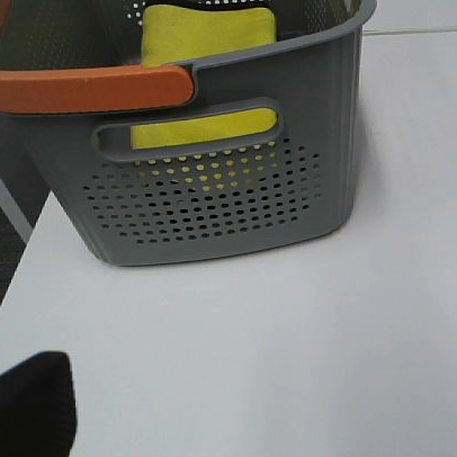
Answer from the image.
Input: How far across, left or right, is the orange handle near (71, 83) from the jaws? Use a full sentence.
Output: With respect to the gripper tips, the lateral displacement of the orange handle near (71, 83) is 123 millimetres to the left.
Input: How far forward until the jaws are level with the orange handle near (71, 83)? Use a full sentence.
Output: Measured along the approach axis, the fingertips are short of the orange handle near (71, 83) by 221 millimetres.
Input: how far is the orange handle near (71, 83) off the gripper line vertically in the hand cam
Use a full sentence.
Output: The vertical component of the orange handle near (71, 83)'s offset from the gripper axis, in the wrist image, is 46 millimetres up.
